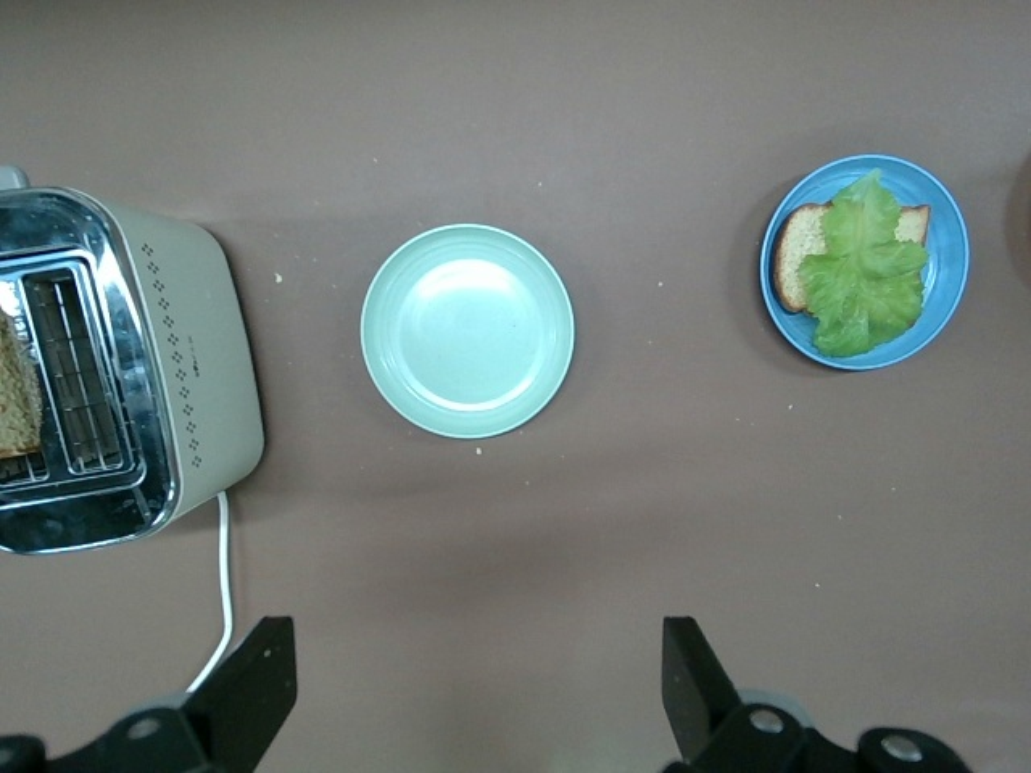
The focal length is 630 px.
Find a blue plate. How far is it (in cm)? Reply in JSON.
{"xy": [914, 186], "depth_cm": 59.2}
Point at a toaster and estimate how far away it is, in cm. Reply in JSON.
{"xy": [120, 305], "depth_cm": 41.9}
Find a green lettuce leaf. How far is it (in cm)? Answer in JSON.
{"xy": [864, 285], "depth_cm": 57.5}
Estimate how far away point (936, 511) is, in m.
0.644
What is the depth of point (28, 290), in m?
0.417
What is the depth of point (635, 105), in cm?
58.5
